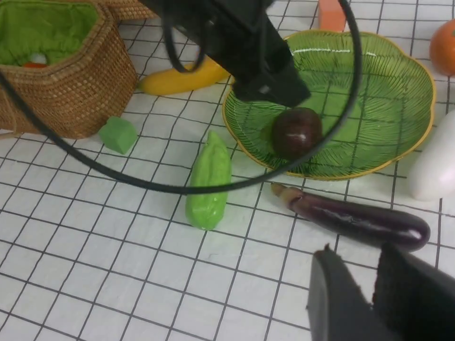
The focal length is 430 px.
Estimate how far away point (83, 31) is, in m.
0.658
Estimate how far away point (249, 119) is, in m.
0.584
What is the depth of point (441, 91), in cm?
54.9
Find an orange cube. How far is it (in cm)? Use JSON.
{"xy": [331, 14], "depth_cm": 62.4}
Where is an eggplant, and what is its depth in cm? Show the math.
Pixel: (355, 221)
Opposite edges: (344, 236), (352, 202)
Size in pixels = √((352 − 344)² + (236 − 202)²) = 35 px
Real size ≈ 3.6 cm
Distance = focal length × real size / size in pixels = 430 × 3.6 / 35 = 44.2 cm
